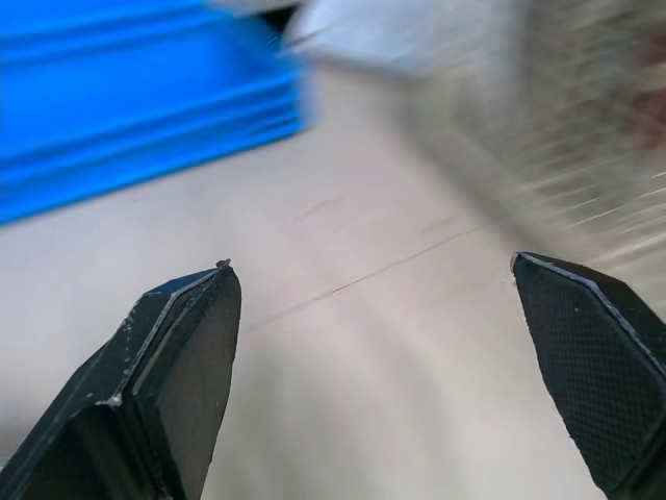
**Question:** Could you check which is nearer to the camera, pixel [81, 201] or pixel [602, 407]?
**Answer:** pixel [602, 407]

**Question:** Could you check which is nearer to the camera, pixel [222, 147] or pixel [406, 233]?
**Answer:** pixel [406, 233]

**Question:** Could you check which is nearer to the camera, pixel [325, 359] or pixel [433, 184]?
**Answer:** pixel [325, 359]

**Question:** I'd like the distance from the camera to pixel [197, 131]. Use centimeters. Digits only.
**Answer:** 32.5

**Question:** Estimate, in the real 3D scene, the distance from pixel [602, 407] to pixel [406, 233]. Use centimeters. Digits only.
**Answer:** 21.2

